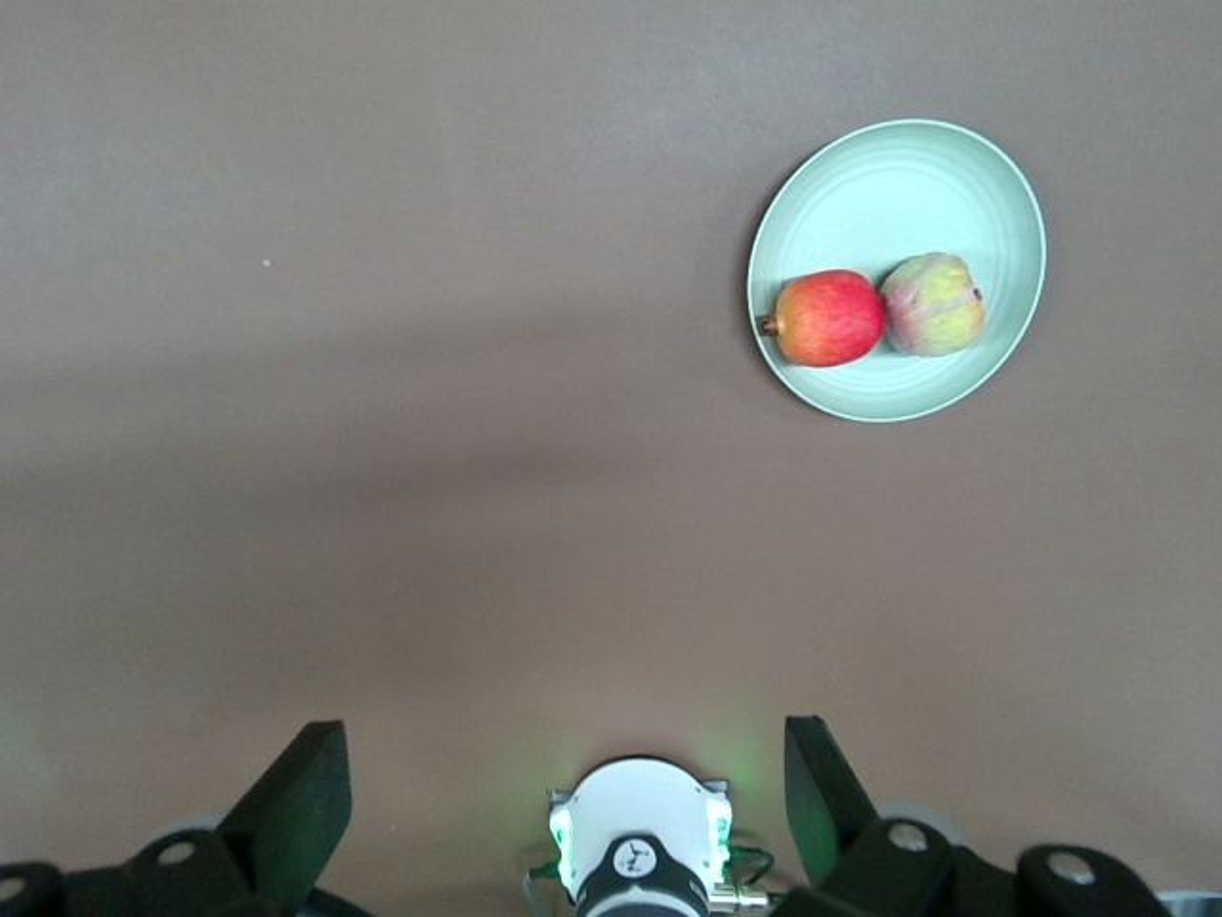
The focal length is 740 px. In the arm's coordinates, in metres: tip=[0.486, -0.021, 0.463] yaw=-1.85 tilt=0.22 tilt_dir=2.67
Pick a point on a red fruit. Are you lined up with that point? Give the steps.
Red fruit: pixel (829, 319)
Where the gripper would land: (621, 346)
Gap right in the picture: about 0.150 m
Gap up in the picture: about 0.032 m
Picture right, in the arm's axes = (cos(yaw), sin(yaw)) = (cos(-1.85), sin(-1.85)) = (-0.276, -0.961)
Picture up, in the arm's axes = (-sin(yaw), cos(yaw)) = (0.961, -0.276)
Move = gap right * picture right + gap up * picture up = 0.150 * (-0.276, -0.961) + 0.032 * (0.961, -0.276) = (-0.011, -0.153) m
New position = tip + move = (0.486, -0.021) + (-0.011, -0.153) = (0.475, -0.174) m
Distance to move = sqrt((-0.011)^2 + (-0.153)^2) = 0.153 m
Lined up (within 0.02 m)? 0.153 >= 0.02, so no
